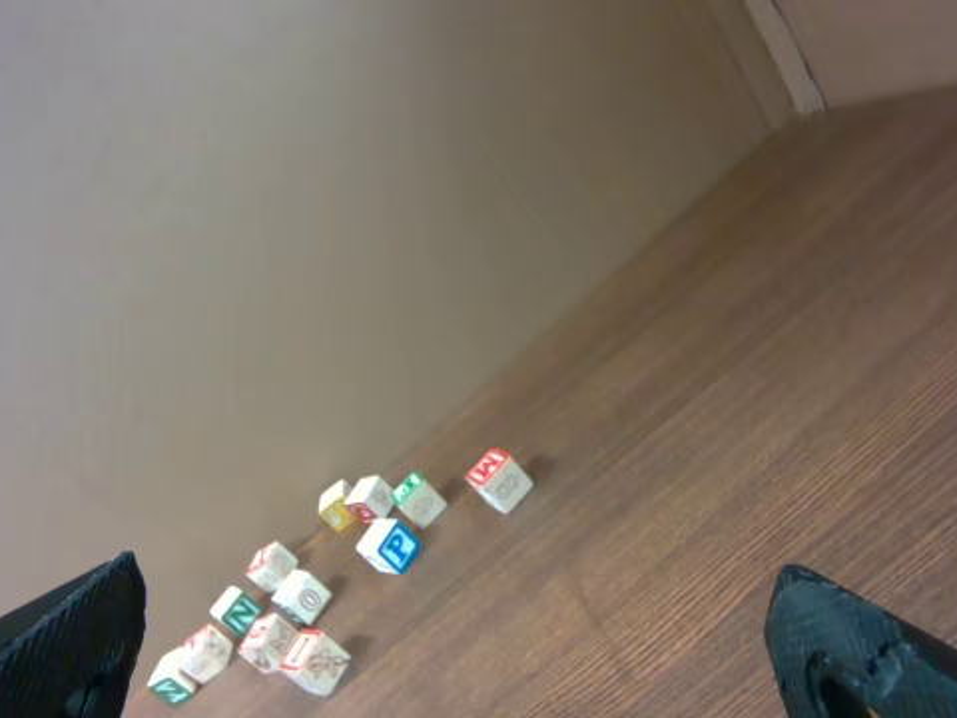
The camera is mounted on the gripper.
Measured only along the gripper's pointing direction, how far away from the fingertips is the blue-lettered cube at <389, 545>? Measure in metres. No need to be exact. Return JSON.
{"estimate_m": 0.31}
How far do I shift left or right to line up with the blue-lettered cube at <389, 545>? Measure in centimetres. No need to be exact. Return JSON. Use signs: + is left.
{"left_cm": 5}
